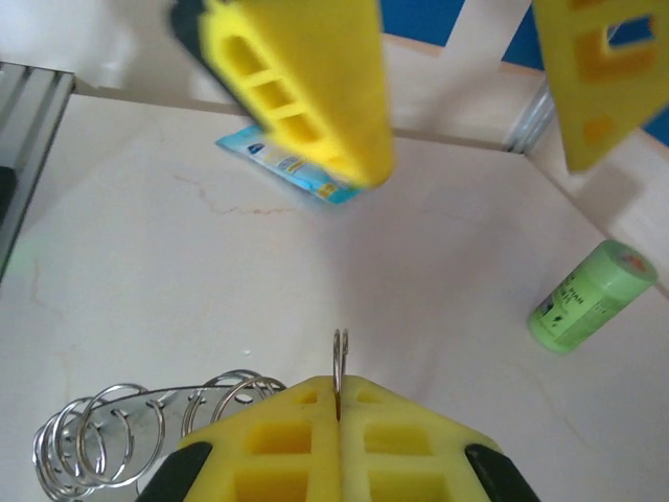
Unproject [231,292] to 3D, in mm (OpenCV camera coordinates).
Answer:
(-82, 34, 334)

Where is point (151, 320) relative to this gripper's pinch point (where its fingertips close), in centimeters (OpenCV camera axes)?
(-13.3, 1.7, 20.2)

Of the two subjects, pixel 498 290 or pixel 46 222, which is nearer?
pixel 46 222

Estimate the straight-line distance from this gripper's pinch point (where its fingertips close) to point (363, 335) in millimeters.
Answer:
251

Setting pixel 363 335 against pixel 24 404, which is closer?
pixel 24 404

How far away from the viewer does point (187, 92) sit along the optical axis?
0.558 meters

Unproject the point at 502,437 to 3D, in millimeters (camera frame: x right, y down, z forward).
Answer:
(128, 141, 307)

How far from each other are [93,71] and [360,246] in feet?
1.323

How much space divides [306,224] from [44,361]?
0.247 m

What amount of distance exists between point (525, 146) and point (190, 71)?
59.7cm

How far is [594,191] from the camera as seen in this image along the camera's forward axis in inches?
25.72

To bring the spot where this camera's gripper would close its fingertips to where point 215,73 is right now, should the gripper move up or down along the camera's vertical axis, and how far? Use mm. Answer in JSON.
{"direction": "up", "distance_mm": 74}

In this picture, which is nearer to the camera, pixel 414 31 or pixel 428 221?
pixel 428 221

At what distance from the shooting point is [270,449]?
0.072 m

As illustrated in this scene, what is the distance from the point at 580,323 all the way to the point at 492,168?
353mm

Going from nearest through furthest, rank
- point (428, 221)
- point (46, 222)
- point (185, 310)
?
point (185, 310), point (46, 222), point (428, 221)

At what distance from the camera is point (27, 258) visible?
0.997 ft

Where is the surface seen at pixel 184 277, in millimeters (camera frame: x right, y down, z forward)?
(-120, 22, 332)

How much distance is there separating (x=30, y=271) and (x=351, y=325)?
0.807 ft

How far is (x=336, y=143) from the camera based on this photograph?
0.333 feet

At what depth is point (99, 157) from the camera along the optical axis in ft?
1.339

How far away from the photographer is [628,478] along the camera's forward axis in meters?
0.313

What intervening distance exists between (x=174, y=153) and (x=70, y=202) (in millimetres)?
125

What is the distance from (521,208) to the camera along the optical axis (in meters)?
0.585

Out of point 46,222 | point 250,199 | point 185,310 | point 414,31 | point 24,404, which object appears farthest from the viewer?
point 414,31

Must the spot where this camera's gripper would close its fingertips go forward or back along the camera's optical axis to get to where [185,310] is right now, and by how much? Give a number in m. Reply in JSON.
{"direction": "forward", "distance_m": 0.217}

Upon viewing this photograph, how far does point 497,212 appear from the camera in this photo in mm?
555
